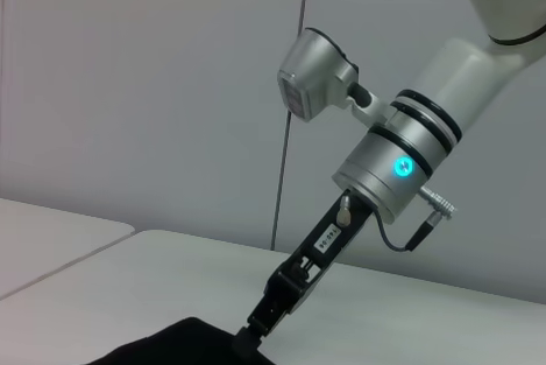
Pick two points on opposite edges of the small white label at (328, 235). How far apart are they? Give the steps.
Real size ≈ 2.1 cm
Opposite edges: (318, 250), (336, 226)
Apparent size = √((336 − 318)² + (250 − 226)²) = 30 px
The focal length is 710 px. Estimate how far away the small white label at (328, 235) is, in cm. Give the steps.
Distance = focal length × real size ÷ apparent size = 710 × 2.1 ÷ 30 = 49.7 cm
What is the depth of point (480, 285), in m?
0.812
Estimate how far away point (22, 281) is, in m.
0.651
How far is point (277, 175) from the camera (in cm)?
84.2
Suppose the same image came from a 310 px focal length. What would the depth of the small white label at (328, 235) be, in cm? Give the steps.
Distance = focal length × real size ÷ apparent size = 310 × 2.1 ÷ 30 = 21.7 cm
